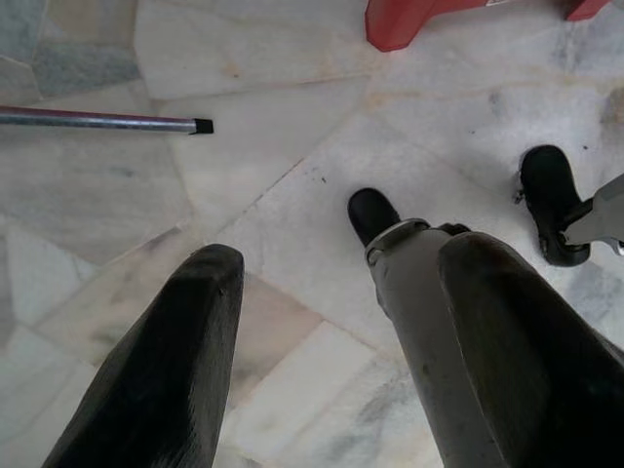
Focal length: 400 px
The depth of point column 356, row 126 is 60.3cm.
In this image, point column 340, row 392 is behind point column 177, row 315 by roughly 60.9cm.
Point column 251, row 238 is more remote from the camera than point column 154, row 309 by 56.6cm.
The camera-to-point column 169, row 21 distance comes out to 58.7cm.
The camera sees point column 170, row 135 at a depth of 61.1cm.
